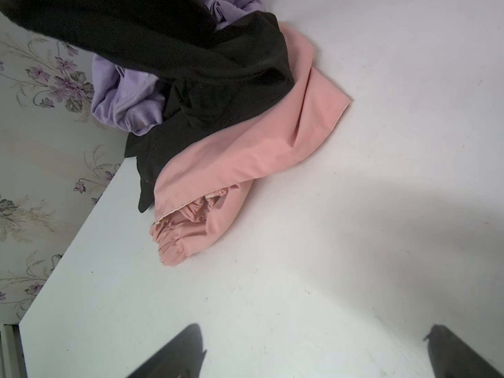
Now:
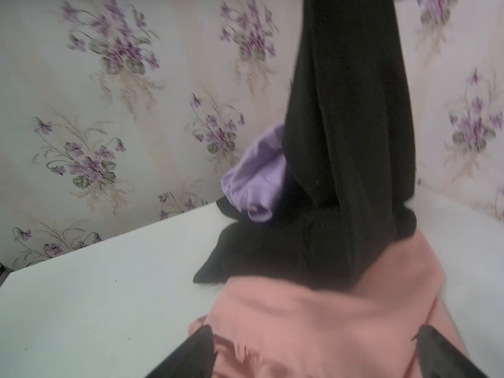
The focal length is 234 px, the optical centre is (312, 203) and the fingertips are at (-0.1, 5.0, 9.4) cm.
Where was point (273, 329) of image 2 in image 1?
[193, 179]
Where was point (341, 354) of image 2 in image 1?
[243, 156]
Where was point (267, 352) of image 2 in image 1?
[196, 195]
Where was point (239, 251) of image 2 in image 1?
[150, 159]
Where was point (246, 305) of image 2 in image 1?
[171, 184]
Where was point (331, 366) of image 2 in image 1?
[240, 167]
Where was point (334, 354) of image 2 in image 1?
[238, 159]
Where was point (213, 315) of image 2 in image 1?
[157, 212]
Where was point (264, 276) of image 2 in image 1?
[173, 156]
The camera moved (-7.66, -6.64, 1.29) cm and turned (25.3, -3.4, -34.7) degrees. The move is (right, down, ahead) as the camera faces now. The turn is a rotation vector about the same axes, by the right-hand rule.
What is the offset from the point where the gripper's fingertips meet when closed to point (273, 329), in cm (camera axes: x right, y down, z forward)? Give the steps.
Same point in image 1: (193, 179)
Lens distortion: small, but non-square pixels can throw off triangulation
Depth: about 20.9 cm
Right of the camera: about -3.5 cm
Down from the camera: about 10.6 cm
Offset = (right, down, depth) - fingertips = (-3.5, 10.6, 20.9) - (-0.1, 5.0, 9.4) = (-3.4, 5.6, 11.5) cm
Would closing now pinch that exact spot? no
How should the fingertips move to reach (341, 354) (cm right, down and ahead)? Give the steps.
Same point in image 1: (243, 156)
Lens distortion: small, but non-square pixels can throw off triangulation
Depth: about 18.9 cm
Right of the camera: about 2.3 cm
Down from the camera: about 11.5 cm
Offset = (right, down, depth) - fingertips = (2.3, 11.5, 18.9) - (-0.1, 5.0, 9.4) = (2.4, 6.5, 9.5) cm
Would closing now pinch that exact spot? no
